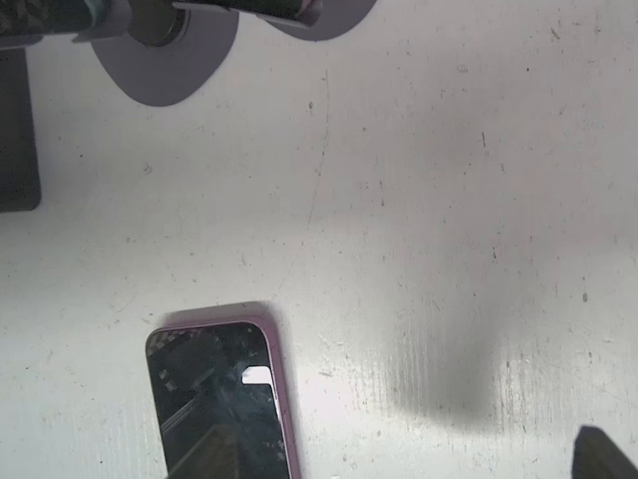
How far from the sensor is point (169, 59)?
238mm

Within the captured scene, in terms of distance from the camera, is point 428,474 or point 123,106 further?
point 123,106

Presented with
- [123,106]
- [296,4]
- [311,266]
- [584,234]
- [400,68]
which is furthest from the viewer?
[123,106]

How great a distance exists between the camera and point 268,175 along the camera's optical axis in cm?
22.6

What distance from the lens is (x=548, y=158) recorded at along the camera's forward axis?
17.8 centimetres

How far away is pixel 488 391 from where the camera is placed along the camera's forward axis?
7.84 inches

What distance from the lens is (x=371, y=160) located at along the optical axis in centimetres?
20.6

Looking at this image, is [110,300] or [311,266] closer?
[311,266]

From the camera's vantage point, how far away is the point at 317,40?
209mm

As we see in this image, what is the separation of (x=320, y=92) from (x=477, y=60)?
0.08 m

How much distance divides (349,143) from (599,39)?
119mm

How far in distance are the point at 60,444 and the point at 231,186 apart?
0.18 meters

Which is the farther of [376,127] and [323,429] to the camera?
[323,429]

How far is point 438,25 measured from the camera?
0.619 ft

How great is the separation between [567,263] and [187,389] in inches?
7.84

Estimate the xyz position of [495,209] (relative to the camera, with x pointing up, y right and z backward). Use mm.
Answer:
(13, 82, -188)

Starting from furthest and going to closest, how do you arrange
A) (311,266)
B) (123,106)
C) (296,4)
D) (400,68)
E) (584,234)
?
(123,106) → (311,266) → (400,68) → (584,234) → (296,4)

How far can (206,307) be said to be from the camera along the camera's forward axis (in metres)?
0.25

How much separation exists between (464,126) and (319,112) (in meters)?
0.07

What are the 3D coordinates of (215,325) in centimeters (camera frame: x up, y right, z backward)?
(-4.1, -5.0, -24.0)

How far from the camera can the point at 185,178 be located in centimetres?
24.3

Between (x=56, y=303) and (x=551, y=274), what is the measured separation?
268 millimetres

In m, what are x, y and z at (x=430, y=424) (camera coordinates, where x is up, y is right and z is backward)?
(-0.083, 0.055, -0.211)
